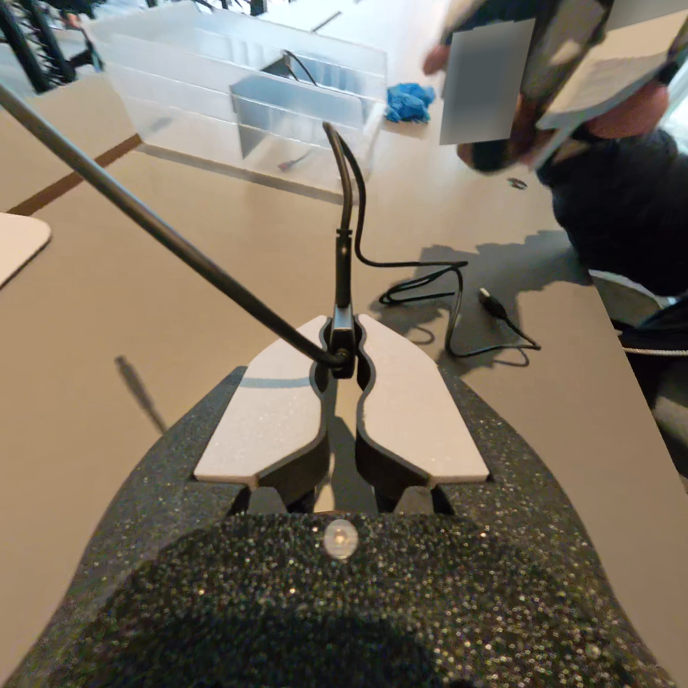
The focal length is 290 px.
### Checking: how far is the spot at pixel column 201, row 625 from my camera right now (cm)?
4.0 centimetres

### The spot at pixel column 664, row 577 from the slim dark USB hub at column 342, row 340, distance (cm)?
25.6 centimetres

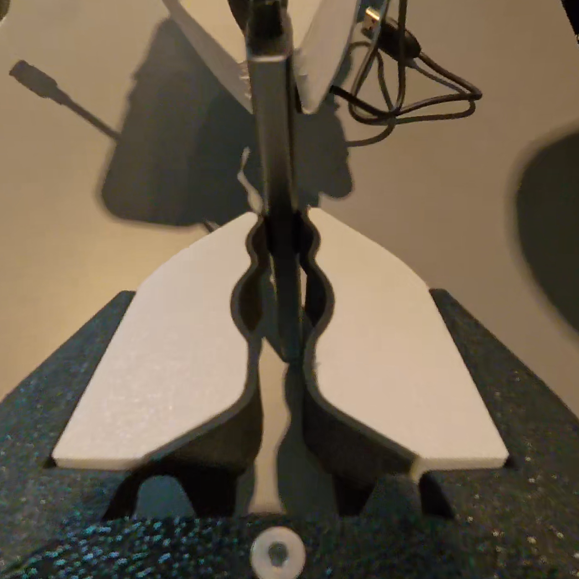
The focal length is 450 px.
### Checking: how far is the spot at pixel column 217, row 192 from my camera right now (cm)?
20.5 centimetres

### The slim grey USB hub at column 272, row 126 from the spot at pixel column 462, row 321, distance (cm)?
5.7 centimetres

